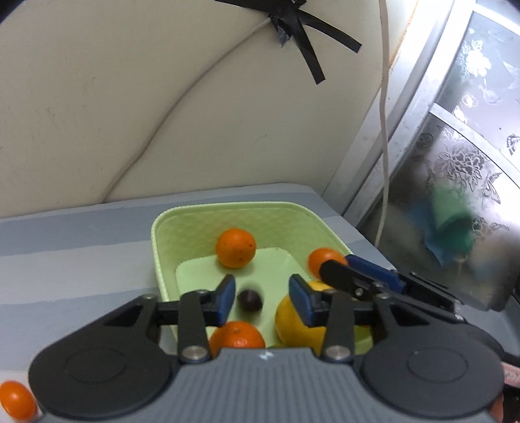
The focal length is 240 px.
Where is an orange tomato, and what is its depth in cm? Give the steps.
Location: (318, 256)
Opposite edges: (308, 268), (339, 253)
Size in pixels = √((339 - 308)² + (268 - 253)²) = 34 px
True size ≈ 2.8 cm
Depth = focal length × true size / size in pixels = 240 × 2.8 / 34 = 19.8 cm
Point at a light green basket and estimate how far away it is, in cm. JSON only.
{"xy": [288, 231], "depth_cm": 27.4}
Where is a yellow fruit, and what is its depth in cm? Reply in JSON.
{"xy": [291, 329], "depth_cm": 15.9}
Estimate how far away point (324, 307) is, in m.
0.103
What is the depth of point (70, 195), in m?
0.221
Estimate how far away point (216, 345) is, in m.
0.141
